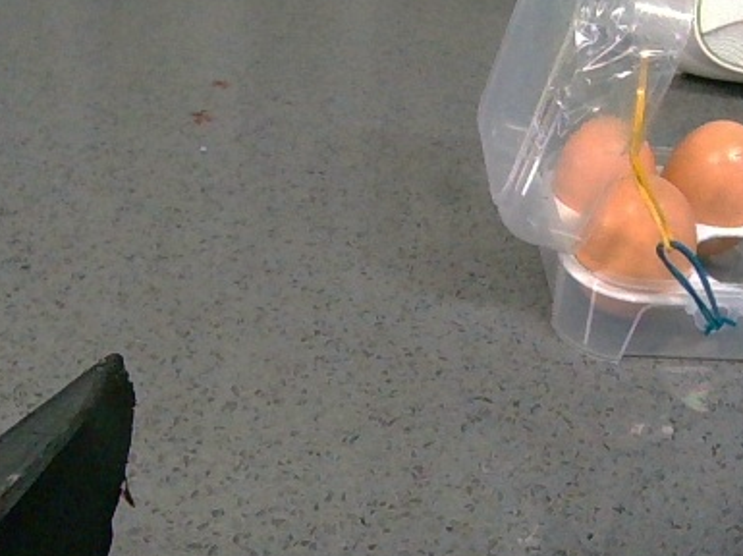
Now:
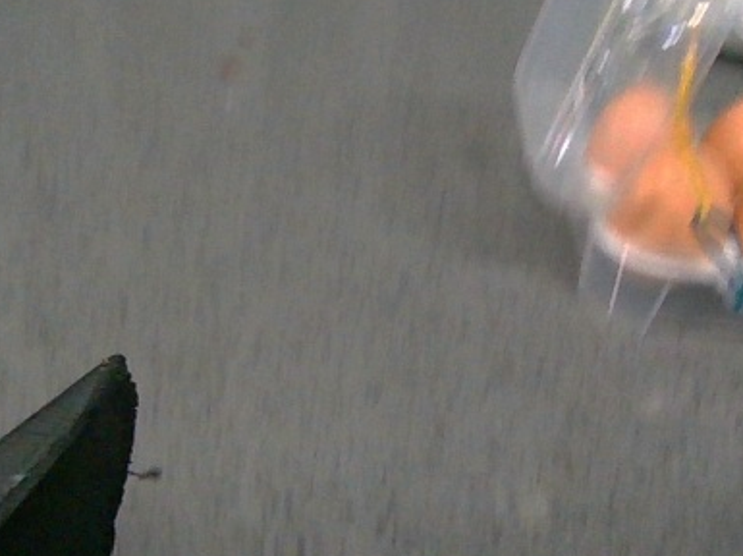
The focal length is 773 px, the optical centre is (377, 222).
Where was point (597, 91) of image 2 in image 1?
[557, 125]
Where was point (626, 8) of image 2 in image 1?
[579, 42]
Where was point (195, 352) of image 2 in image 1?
[172, 401]
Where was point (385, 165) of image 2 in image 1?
[359, 203]
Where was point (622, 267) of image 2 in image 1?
[594, 297]
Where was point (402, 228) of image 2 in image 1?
[377, 266]
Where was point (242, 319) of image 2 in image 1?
[218, 365]
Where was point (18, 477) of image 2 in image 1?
on the gripper
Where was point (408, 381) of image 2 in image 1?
[385, 420]
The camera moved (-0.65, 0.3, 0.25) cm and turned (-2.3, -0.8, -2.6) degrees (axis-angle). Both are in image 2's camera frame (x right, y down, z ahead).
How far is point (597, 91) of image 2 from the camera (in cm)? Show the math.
In image 1: (557, 125)
Lens distortion: small
Without the rotation = (557, 125) rotated by (2.3, 0.8, 2.6) degrees = (574, 102)
Parallax in x = 574 - 597 = -23 px
Pixels from centre = 574 - 377 = 197 px
Depth = (focal length · move right - pixels from centre · move ahead) / parallax = (773 · (-0.65) - 197 · 0.25) / (-23) = (-502.45 - 49.25) / (-23) = -551.7 / (-23) = 24.0 cm
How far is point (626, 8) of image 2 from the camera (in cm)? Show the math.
In image 1: (579, 42)
Lens distortion: small
Without the rotation = (579, 42) rotated by (2.3, 0.8, 2.6) degrees = (601, 18)
Parallax in x = 601 - 626 = -25 px
Pixels from centre = 601 - 377 = 224 px
Depth = (focal length · move right - pixels from centre · move ahead) / parallax = (773 · (-0.65) - 224 · 0.25) / (-25) = (-502.45 - 56) / (-25) = -558.45 / (-25) = 22.3 cm
